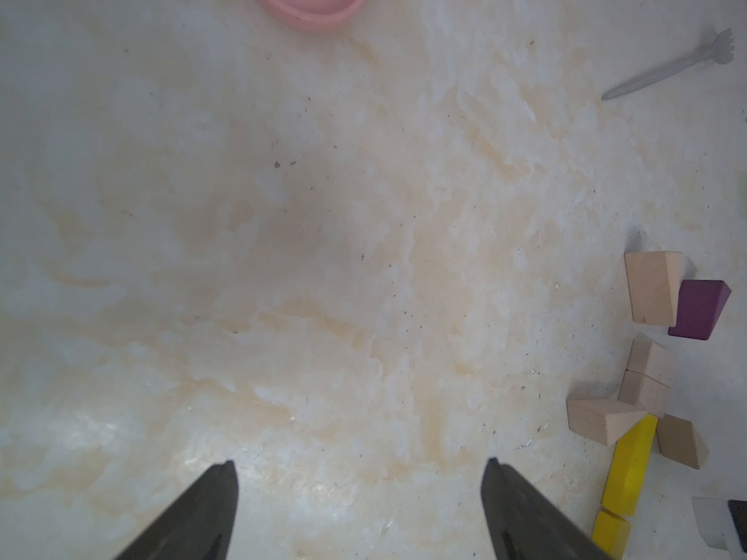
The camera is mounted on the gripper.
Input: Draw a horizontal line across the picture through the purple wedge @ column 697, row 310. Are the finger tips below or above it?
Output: Below.
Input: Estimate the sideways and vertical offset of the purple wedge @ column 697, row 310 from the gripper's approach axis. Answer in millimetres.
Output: 341 mm right, then 66 mm down.
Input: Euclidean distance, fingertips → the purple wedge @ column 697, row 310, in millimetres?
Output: Around 400 mm.
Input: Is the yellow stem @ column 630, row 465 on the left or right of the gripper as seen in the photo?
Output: Right.
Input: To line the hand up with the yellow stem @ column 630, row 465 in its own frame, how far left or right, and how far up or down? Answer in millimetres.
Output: 250 mm right, then 166 mm down.
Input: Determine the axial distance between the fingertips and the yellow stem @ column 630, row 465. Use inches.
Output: Around 4.6 in.
